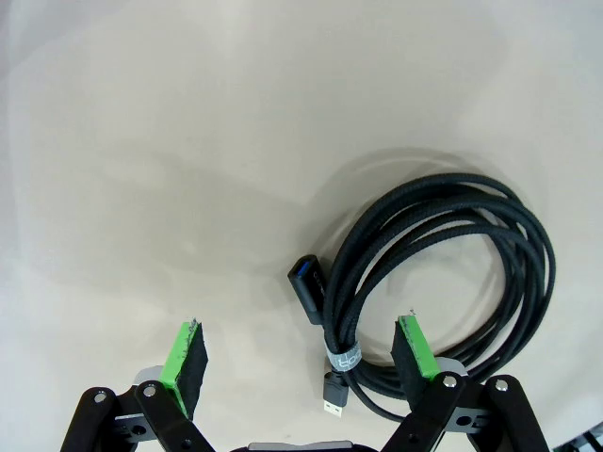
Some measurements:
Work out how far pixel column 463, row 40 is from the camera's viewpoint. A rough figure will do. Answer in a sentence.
Pixel column 463, row 40 sits 130 mm from the camera.

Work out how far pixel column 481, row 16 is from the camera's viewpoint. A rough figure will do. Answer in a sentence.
Pixel column 481, row 16 sits 126 mm from the camera.

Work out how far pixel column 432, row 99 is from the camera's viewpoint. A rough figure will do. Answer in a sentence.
Pixel column 432, row 99 sits 140 mm from the camera.

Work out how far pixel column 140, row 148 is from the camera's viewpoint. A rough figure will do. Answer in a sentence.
Pixel column 140, row 148 sits 138 mm from the camera.

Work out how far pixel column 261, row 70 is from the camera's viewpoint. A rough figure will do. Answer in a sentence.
Pixel column 261, row 70 sits 132 mm from the camera.

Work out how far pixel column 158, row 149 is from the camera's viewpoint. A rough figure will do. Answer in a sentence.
Pixel column 158, row 149 sits 139 mm from the camera.

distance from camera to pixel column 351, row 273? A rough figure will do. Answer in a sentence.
The distance from the camera to pixel column 351, row 273 comes out to 145 mm.

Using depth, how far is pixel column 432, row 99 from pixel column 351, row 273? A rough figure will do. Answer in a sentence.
The real-world distance between pixel column 432, row 99 and pixel column 351, row 273 is approximately 87 mm.

